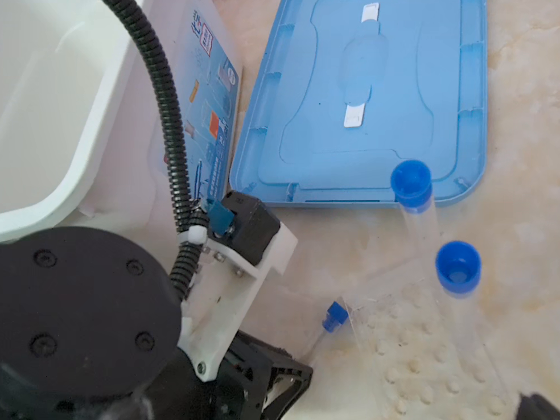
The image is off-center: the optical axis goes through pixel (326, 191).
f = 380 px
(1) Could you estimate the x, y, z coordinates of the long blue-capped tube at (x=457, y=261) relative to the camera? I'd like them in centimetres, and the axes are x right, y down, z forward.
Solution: [4.6, 2.1, 13.7]
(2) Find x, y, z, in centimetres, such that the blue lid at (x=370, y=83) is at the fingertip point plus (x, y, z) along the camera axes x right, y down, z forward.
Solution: [4.6, -16.3, 30.1]
